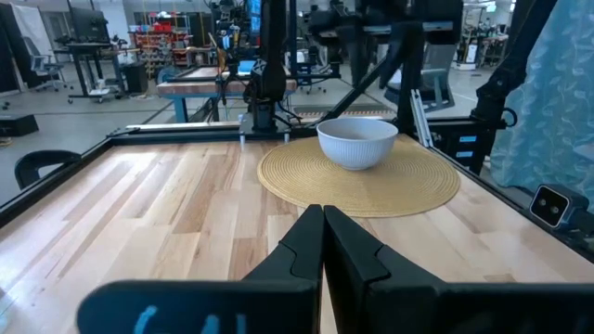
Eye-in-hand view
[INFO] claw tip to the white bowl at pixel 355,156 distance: 43.4 cm
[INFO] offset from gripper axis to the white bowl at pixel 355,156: right by 8.8 cm, then down by 10.4 cm
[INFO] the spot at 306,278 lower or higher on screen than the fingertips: lower
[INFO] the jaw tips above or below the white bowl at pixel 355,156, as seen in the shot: below
